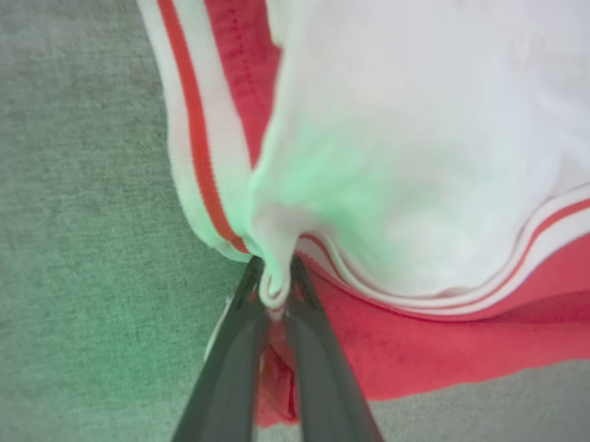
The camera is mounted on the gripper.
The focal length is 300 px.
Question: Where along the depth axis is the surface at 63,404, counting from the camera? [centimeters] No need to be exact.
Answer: It's roughly 10cm from the lens.

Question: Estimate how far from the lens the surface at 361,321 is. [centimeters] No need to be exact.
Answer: About 10cm from the camera.

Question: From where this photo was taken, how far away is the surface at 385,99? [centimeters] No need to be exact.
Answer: The camera is 8cm from the surface at 385,99.

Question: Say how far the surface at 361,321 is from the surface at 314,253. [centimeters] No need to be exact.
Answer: Around 3cm.

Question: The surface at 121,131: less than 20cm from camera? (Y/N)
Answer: Y.

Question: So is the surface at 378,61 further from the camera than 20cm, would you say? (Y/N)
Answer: N.

